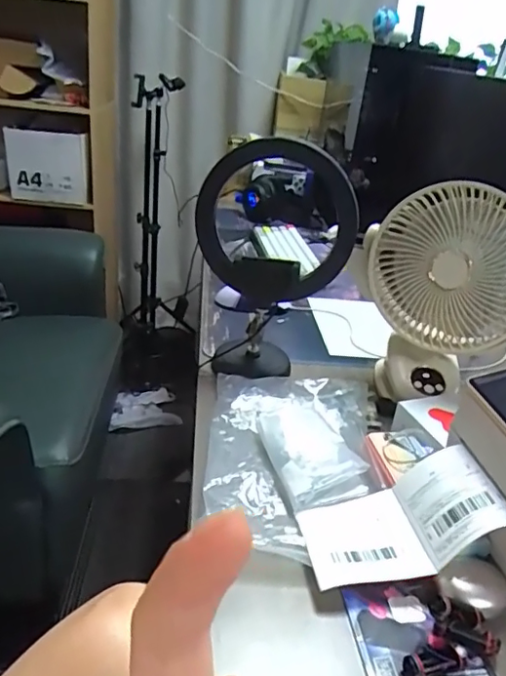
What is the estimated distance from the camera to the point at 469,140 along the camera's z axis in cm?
144.7

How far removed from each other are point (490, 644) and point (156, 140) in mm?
1690

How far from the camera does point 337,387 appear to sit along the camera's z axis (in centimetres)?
70.3

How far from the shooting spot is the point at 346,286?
3.502ft

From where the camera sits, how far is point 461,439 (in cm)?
52.8

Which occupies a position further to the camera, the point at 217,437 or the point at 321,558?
the point at 217,437

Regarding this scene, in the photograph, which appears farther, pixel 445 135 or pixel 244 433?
pixel 445 135

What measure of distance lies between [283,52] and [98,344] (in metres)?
1.30

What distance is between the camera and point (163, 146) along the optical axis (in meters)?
1.88

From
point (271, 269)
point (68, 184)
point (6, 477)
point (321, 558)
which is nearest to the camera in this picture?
point (321, 558)

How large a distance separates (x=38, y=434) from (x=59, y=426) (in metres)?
0.05

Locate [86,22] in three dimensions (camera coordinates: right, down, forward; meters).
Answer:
(-0.524, -0.993, 1.772)

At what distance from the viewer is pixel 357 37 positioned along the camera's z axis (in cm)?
166.2

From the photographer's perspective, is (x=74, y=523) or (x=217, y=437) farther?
(x=74, y=523)

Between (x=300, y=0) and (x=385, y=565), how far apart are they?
2.14m

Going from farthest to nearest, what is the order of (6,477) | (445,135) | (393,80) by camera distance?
(445,135)
(393,80)
(6,477)

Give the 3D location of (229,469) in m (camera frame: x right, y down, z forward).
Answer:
(-0.024, 0.137, 0.571)

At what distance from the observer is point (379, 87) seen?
51.56 inches

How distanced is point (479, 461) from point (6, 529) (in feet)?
2.97

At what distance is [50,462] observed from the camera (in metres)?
1.05

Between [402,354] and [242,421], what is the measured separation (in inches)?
9.86

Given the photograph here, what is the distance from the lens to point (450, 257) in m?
0.61

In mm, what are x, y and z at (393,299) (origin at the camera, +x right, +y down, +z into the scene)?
(180, -49, 697)
